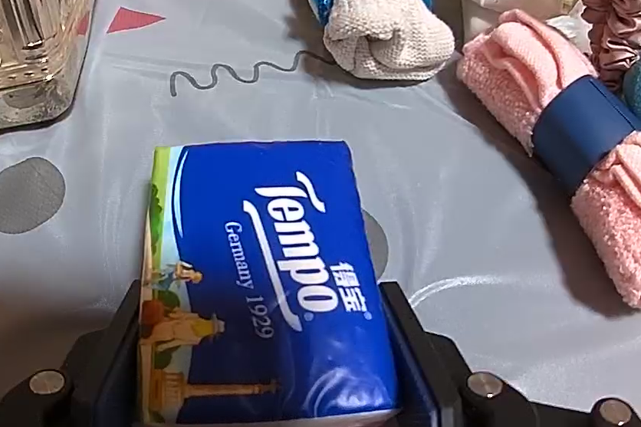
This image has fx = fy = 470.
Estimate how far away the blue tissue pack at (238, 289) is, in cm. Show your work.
Physical span ≈ 5.1 cm
Edge pixels: (141, 294), (378, 284)
Apparent span = √((378 − 141)² + (294 − 284)²) = 237 px
Distance = focal length × physical span ÷ apparent span = 470 × 5.1 ÷ 237 = 10.1 cm
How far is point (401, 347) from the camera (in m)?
0.087
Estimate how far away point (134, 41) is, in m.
0.197
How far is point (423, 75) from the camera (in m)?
0.179
